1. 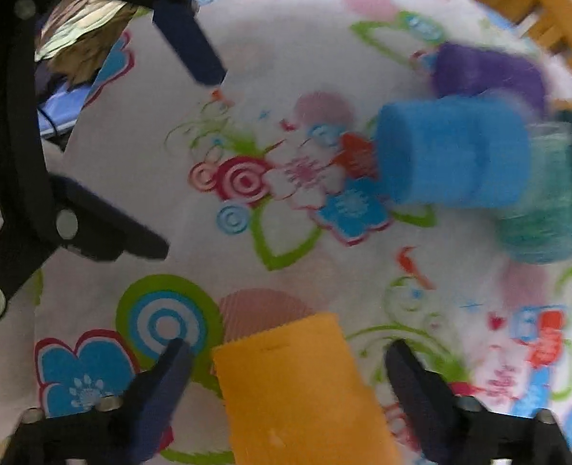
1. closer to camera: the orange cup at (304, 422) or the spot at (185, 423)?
the orange cup at (304, 422)
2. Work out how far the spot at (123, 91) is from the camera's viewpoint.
approximately 157 millimeters
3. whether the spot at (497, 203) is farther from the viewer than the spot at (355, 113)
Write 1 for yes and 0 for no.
0
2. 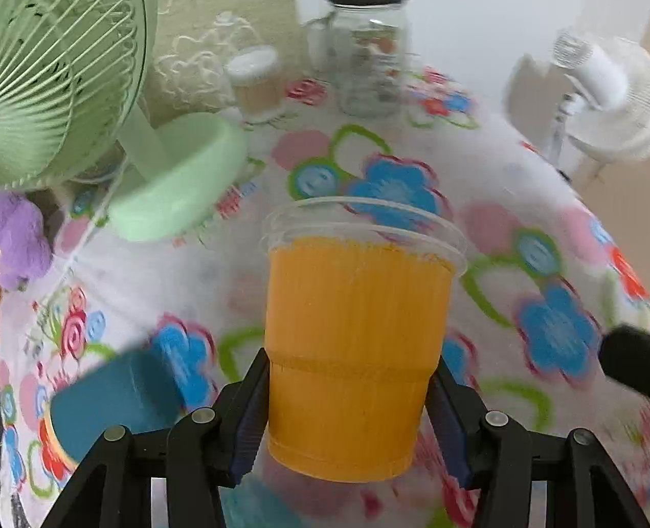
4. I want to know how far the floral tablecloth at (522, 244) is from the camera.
approximately 215 millimeters
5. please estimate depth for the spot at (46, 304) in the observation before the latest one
approximately 125 millimeters
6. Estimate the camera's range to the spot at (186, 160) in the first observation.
approximately 151 millimeters
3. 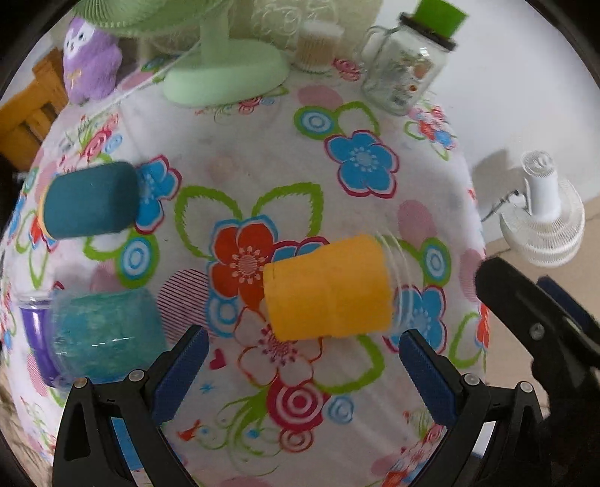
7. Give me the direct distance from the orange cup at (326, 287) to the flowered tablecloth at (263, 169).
approximately 131 millimeters
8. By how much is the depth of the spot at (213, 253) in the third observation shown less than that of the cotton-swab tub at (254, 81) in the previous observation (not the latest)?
99 millimeters
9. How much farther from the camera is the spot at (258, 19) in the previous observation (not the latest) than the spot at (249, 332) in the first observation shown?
138 millimeters
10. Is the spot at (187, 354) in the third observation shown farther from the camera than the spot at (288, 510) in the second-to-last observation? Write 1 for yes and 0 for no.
0
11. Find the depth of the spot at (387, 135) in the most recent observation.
approximately 233 millimeters
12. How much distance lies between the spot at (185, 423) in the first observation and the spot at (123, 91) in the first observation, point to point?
approximately 202 millimeters
